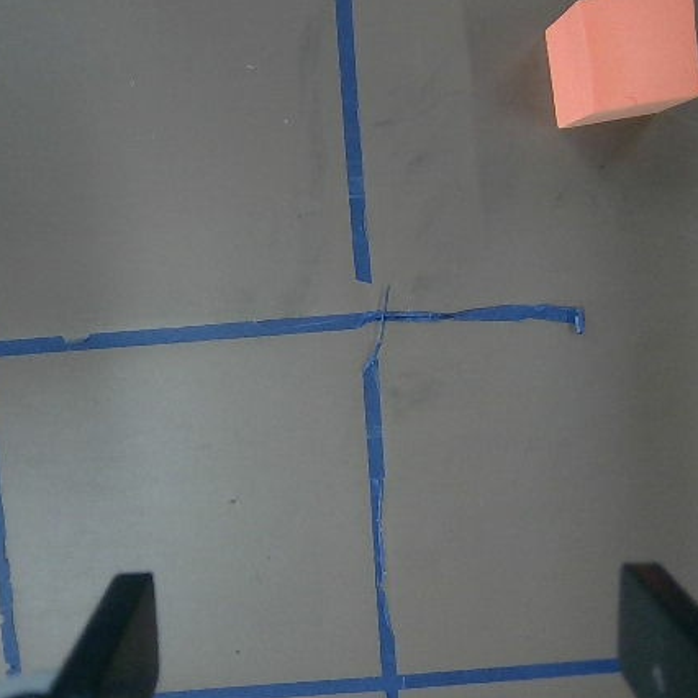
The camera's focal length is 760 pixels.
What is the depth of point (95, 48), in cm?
46.1
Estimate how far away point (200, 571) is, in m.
0.49
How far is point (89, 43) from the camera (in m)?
0.46
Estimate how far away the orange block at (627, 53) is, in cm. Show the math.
Physical size ≈ 7.9 cm
Opposite edges: (551, 66), (696, 43)
Size in pixels = √((696 − 551)² + (66 − 43)²) = 147 px
Depth = focal length × physical size ÷ size in pixels = 760 × 7.9 ÷ 147 = 40.8 cm
